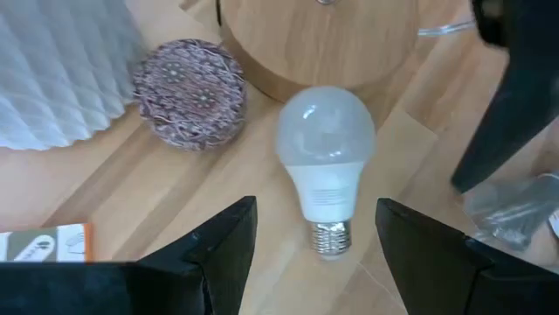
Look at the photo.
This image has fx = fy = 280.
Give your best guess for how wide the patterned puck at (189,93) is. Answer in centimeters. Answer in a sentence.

I'd put it at 5.9 centimeters.

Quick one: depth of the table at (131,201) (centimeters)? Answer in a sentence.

Its depth is about 17.1 centimeters.

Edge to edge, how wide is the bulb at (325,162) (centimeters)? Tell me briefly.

4.6 centimeters or so.

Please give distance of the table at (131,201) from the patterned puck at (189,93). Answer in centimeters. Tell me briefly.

Close to 7.6 centimeters.

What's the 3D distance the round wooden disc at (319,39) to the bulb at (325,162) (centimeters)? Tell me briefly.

Roughly 9.0 centimeters in a straight line.

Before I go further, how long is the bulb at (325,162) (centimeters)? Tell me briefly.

Around 8.5 centimeters long.

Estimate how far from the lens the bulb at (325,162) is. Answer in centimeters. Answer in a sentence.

It's roughly 15.8 centimeters from the lens.

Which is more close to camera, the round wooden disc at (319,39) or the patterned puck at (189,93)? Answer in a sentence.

The nearer one is the patterned puck.

